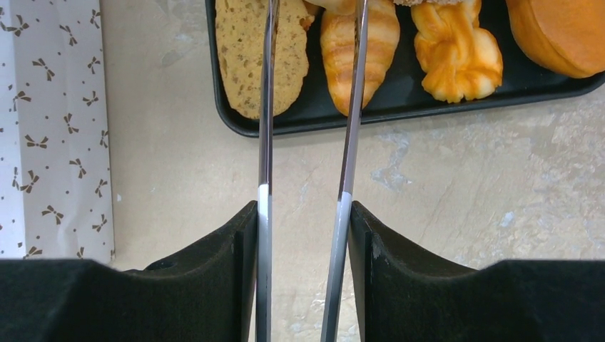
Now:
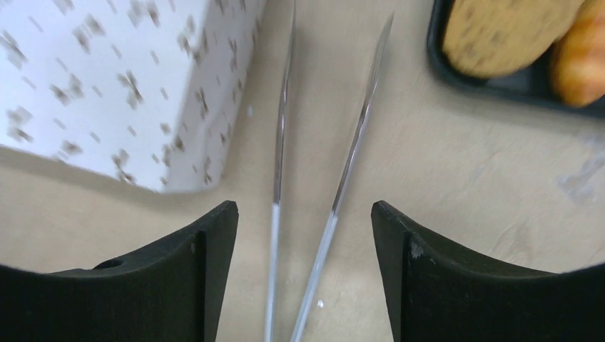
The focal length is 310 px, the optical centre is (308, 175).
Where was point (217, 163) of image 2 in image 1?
[97, 246]
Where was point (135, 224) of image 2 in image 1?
hidden
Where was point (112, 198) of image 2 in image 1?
hidden
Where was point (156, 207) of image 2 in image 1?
hidden
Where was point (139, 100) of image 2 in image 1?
[1, 230]
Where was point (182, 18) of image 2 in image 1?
[10, 168]
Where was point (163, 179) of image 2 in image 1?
hidden
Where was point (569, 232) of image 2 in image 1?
[397, 216]
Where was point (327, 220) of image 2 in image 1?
hidden
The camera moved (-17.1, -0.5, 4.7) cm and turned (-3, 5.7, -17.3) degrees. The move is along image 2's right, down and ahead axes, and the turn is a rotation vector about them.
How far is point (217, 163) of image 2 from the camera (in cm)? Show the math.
Match in image 1: (97, 246)
Lens distortion: small
Corrected for the turn = (97, 246) rotated by (3, -5.7, 17.3) degrees = (40, 159)
Shift in x = 40 − 217 = -177 px
Pixels from centre = 40 − 308 = -268 px
Depth = (focal length × move right − pixels from centre × move ahead) / shift = (310 × (-17.1) − (-268) × 4.7) / (-177) = (-5301 − (-1259.6)) / (-177) = -4041.4 / (-177) = 22.8 cm
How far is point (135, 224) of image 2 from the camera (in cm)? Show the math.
Match in image 1: hidden, so can't triangulate
Depth by eye ≈ 24.7 cm
